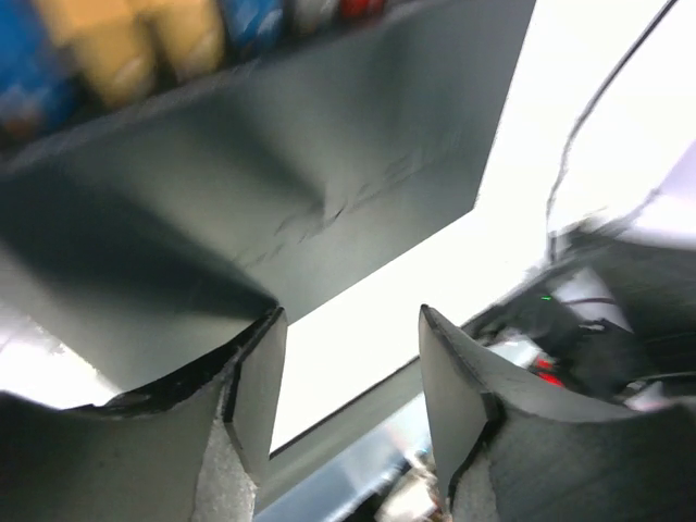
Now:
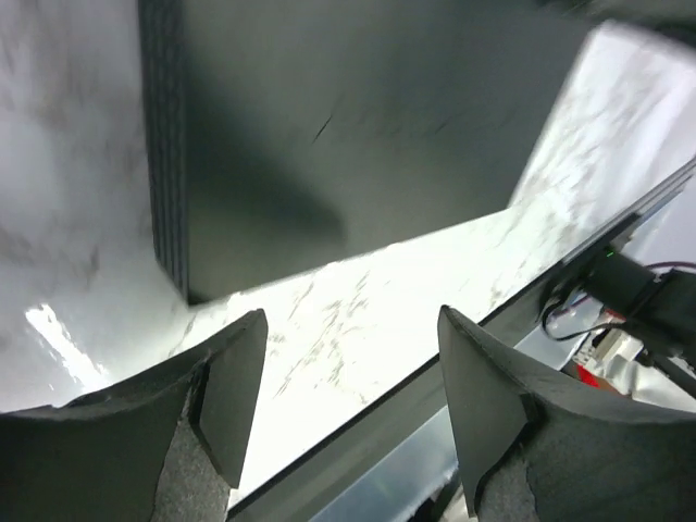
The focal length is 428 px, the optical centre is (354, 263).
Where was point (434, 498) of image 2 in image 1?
[379, 492]
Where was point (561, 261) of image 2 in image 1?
[495, 305]
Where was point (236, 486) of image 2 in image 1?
moved
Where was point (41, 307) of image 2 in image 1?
out of view
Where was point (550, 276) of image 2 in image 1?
[482, 319]
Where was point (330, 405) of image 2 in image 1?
hidden
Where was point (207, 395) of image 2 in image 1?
on the gripper
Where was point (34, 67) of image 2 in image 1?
out of view
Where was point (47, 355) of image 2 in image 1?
out of view
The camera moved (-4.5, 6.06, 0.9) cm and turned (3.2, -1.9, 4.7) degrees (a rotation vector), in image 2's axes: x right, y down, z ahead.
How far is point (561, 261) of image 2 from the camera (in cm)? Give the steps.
Match in image 1: (495, 305)
Lens distortion: small
With the camera's turn undone = (495, 305) rotated by (-3.2, 1.9, -4.7) degrees = (516, 317)
Disparity in y = 317 - 261 = 56 px
Pixels from centre = 317 - 263 = 54 px
Depth = (focal length * move down - pixels from centre * move ahead) / disparity = (428 * 6.06 - 54 * 0.9) / 56 = (2593.68 - 48.6) / 56 = 2545.08 / 56 = 45.4 cm
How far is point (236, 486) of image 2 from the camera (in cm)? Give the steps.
Match in image 1: it moved, so can't triangulate
Depth ~ 11.5 cm
